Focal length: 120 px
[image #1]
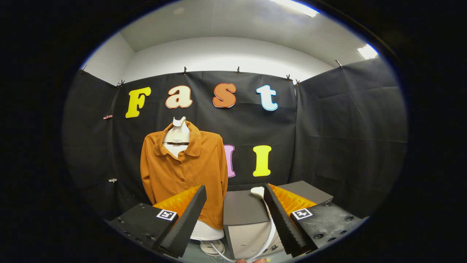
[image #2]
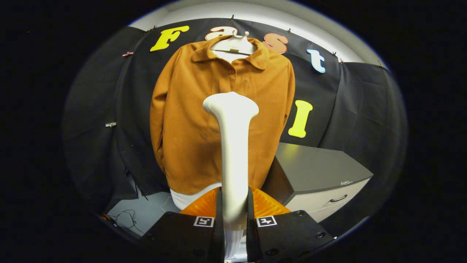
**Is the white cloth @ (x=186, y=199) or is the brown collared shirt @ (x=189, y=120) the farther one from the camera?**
The white cloth

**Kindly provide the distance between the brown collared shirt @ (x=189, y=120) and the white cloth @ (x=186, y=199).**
About 13 inches

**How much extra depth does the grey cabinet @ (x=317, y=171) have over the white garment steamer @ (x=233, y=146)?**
About 6 inches

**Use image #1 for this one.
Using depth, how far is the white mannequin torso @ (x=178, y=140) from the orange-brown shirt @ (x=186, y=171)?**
About 6 inches

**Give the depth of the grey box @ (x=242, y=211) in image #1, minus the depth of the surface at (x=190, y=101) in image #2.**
5 inches

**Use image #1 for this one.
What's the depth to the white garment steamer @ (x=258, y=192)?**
About 22 inches

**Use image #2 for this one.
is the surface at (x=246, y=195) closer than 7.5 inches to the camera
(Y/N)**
Y

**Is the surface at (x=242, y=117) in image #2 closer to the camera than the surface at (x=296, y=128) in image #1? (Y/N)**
Y

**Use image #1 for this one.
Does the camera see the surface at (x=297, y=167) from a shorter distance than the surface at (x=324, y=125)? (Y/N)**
N

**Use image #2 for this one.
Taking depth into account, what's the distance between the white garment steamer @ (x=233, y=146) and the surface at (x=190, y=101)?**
About 10 inches

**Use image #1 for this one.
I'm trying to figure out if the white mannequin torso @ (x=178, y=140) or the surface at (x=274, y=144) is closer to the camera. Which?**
The white mannequin torso @ (x=178, y=140)

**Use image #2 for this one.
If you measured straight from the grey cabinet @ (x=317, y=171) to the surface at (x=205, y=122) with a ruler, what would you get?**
About 14 inches

